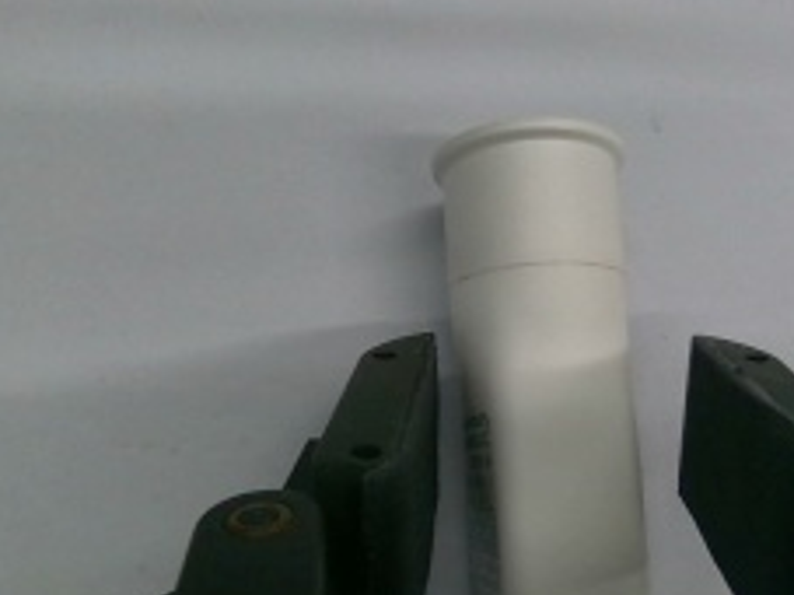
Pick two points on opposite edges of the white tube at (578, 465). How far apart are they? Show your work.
Physical size ≈ 2.2 cm
Opposite edges: (465, 473), (640, 462)
Apparent size = sqrt((640 - 465)^2 + (473 - 462)^2) = 175 px
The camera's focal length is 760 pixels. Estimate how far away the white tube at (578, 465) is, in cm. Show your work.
Depth = focal length * physical size / apparent size = 760 * 2.2 / 175 = 9.6 cm
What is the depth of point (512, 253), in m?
0.099
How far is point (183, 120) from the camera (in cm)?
10.7
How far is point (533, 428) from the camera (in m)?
0.098
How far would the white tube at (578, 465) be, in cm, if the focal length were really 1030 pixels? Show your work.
Depth = focal length * physical size / apparent size = 1030 * 2.2 / 175 = 12.9 cm
